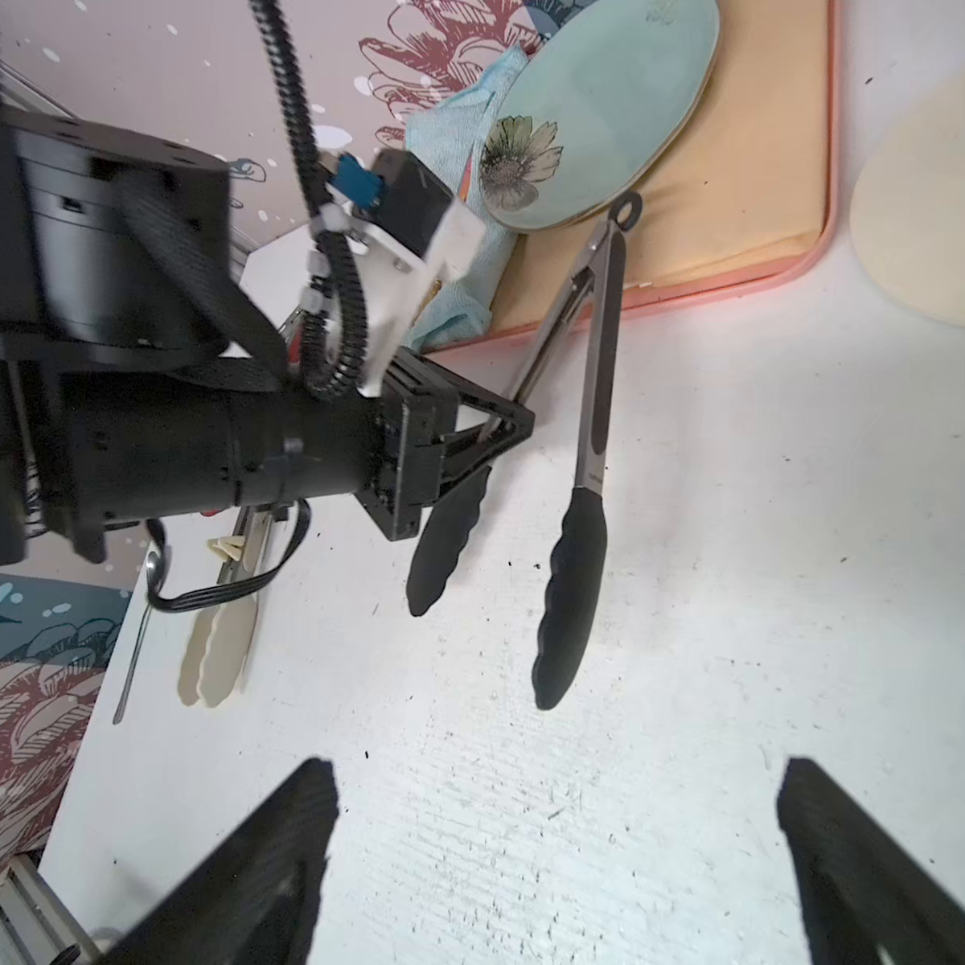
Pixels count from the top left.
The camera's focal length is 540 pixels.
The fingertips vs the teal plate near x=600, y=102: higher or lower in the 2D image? lower
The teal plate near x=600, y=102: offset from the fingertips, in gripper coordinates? 32 mm to the right, 140 mm up, 411 mm forward
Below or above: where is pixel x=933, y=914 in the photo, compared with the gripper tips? below
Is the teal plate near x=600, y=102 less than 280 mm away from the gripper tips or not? no
